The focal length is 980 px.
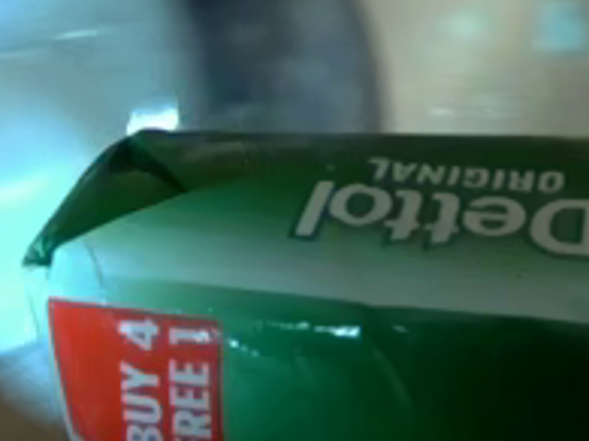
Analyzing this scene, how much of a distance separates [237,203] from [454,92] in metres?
0.18

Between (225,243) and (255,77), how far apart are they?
11.8 centimetres

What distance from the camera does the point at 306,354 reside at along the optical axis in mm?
63

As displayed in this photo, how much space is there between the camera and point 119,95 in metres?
0.15

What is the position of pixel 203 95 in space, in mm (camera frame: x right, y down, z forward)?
(-14, -20, 157)

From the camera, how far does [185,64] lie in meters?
0.15

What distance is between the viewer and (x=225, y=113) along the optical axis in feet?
0.54

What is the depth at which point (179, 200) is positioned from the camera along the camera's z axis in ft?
0.23

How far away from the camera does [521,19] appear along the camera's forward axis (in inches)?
8.88

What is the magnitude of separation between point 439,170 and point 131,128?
8.9 cm

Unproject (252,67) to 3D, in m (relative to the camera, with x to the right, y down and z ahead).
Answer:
(-0.007, -0.028, 0.179)

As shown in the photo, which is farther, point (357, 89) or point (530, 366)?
point (357, 89)

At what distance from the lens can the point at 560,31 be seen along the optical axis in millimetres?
223

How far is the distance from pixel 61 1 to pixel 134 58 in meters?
0.01

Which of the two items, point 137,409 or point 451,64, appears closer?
point 137,409

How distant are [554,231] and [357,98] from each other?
17.0cm

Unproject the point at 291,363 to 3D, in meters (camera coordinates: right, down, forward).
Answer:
(0.000, 0.009, 0.063)

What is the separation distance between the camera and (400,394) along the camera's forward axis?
0.203 feet

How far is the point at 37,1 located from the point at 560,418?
0.12m

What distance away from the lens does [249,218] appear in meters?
0.07
